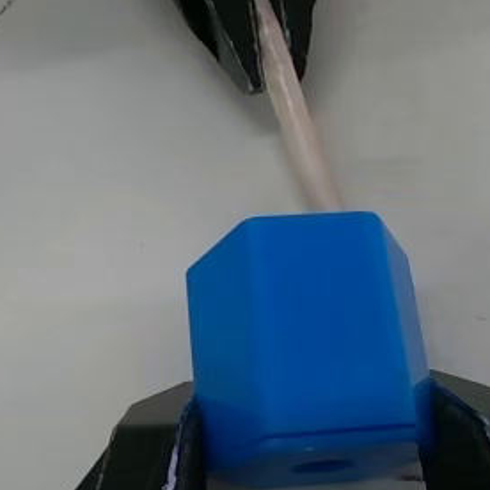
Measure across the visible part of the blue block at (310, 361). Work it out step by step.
Real size ≈ 3.5 cm
Edge pixels: (298, 215), (320, 483)
Size in pixels = √((320 - 298)² + (483 - 215)²) = 269 px
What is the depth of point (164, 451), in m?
0.076
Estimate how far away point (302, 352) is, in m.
0.079
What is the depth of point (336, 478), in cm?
9.5
